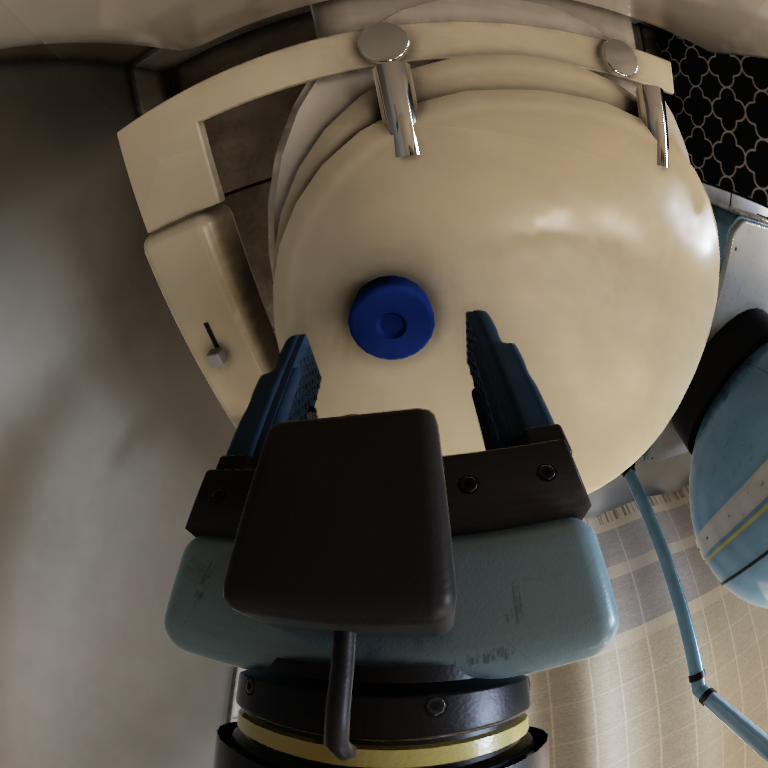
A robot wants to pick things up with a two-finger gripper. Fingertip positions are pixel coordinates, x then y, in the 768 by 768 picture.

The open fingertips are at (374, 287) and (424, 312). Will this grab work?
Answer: No

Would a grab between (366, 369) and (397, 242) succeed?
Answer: Yes

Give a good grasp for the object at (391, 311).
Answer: [[330, 313], [452, 315]]

